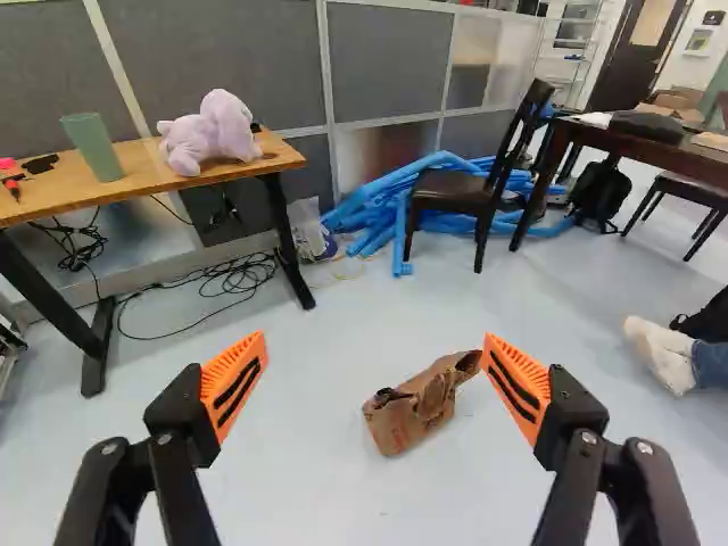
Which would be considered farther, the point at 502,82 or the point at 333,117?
the point at 502,82

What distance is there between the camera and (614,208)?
75.09 inches

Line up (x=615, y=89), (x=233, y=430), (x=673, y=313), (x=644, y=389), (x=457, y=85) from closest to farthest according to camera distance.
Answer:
(x=233, y=430) → (x=644, y=389) → (x=673, y=313) → (x=457, y=85) → (x=615, y=89)

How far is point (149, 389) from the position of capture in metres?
1.036

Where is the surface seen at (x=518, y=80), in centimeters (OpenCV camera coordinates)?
(105.5, -149.5, 196.4)

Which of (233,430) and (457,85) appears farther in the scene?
(457,85)

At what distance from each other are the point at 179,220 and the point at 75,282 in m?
0.567

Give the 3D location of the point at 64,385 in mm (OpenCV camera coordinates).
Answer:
(-1230, 401, 1038)

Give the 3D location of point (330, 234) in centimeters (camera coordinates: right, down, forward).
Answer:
(-27.1, -30.4, 168.3)

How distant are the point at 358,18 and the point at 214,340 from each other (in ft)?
5.479

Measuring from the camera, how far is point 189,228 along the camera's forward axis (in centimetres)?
144.4

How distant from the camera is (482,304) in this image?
1408 millimetres

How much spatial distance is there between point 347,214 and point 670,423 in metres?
1.788

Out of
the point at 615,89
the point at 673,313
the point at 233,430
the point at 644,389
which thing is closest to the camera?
the point at 233,430

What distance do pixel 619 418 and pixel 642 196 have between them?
8.146ft

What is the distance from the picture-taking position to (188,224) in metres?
1.429

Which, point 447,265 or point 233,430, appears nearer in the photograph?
point 233,430

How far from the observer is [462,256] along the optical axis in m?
1.719

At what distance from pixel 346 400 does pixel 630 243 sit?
2.213m

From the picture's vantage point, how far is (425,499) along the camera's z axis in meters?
0.799

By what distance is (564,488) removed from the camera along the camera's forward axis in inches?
3.46

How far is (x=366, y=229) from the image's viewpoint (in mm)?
1934

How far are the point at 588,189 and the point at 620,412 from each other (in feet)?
5.313
